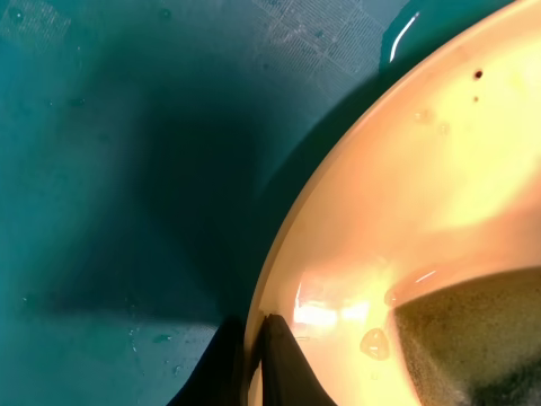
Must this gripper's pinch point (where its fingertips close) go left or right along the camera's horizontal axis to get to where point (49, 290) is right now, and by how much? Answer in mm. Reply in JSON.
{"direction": "left", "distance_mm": 54}

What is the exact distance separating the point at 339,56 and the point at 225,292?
0.066 metres

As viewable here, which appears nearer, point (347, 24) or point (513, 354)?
point (347, 24)

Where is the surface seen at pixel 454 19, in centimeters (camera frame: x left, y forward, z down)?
(-4.2, 8.5, -4.2)

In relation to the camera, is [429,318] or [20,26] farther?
[429,318]

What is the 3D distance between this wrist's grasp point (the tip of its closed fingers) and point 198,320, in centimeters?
1.6

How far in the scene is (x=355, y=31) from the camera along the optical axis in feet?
0.277

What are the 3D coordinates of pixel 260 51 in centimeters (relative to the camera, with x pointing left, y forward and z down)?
(0.2, 8.4, -3.5)

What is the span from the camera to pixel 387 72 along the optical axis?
0.285 feet

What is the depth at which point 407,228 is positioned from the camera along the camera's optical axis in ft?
0.320

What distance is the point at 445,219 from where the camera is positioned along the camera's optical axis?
0.099m

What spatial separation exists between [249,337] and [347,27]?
7.8 cm

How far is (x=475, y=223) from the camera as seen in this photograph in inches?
3.96

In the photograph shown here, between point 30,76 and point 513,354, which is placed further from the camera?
point 513,354

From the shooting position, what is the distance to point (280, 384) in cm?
6.1

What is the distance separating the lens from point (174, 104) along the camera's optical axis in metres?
0.085

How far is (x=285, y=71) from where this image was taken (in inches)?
3.36

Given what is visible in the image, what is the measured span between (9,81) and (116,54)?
2.6 cm

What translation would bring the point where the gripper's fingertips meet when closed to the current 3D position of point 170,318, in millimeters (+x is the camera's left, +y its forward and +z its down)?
(22, 5, -2)

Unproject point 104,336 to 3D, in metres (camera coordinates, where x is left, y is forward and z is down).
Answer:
(0.046, 0.099, 0.037)

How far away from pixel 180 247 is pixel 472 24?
0.088 meters

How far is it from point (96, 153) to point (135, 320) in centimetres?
4.6

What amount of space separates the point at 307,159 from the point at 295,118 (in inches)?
0.40

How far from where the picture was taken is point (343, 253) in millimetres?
97
